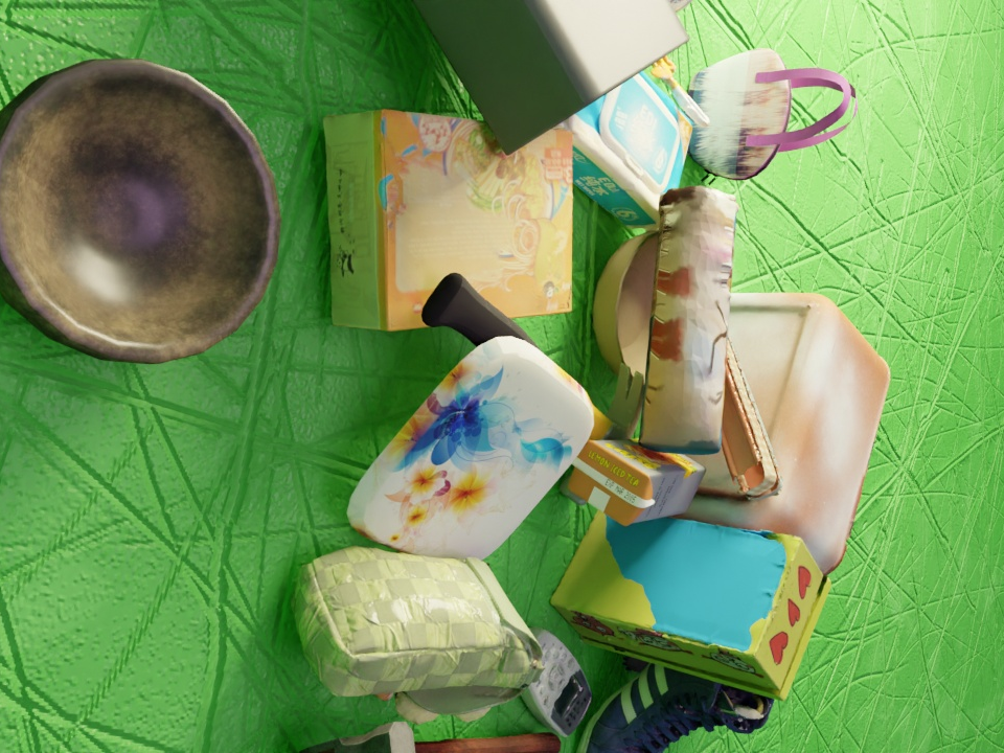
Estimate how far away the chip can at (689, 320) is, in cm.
84.1
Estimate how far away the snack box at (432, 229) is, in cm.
71.2
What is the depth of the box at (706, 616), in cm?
86.2
